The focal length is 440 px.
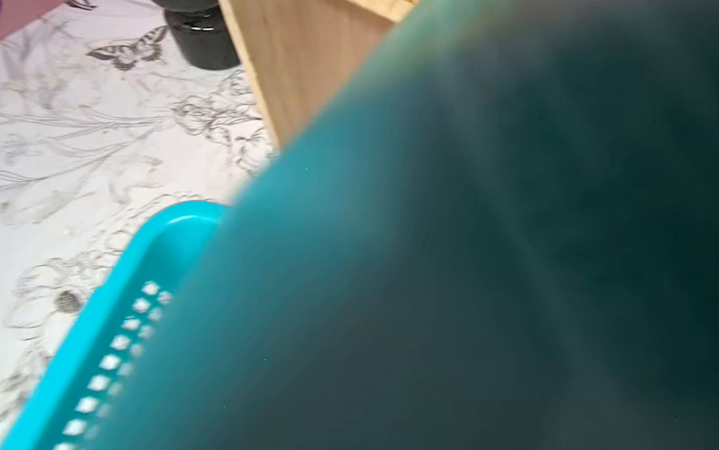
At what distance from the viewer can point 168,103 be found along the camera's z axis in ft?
1.625

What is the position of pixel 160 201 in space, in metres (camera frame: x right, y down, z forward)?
(-0.178, -0.022, 0.436)

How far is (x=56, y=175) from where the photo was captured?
0.463 meters

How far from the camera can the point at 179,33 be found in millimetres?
481

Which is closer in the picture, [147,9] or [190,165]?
[190,165]

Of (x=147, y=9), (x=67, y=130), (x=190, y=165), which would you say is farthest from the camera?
(x=147, y=9)

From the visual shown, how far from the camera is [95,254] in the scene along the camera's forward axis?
41.7cm

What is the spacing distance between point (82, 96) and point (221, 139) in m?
0.168

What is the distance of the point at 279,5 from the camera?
0.340 meters

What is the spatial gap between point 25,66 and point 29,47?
0.104 feet

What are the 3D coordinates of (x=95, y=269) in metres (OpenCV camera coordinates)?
(-0.216, 0.033, 0.409)

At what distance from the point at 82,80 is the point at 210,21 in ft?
0.538

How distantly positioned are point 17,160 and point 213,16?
22.6 cm

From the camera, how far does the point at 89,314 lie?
0.274 meters

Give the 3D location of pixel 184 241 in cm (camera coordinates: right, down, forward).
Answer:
(-10.9, 0.9, 30.5)

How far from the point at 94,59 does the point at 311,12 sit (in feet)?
1.020

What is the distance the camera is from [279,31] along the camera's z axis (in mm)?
356

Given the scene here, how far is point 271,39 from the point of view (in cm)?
35.6

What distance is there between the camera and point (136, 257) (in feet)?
0.947

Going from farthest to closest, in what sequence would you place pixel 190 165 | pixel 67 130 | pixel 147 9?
pixel 147 9 > pixel 67 130 > pixel 190 165

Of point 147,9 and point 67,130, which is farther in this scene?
point 147,9

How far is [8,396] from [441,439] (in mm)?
409
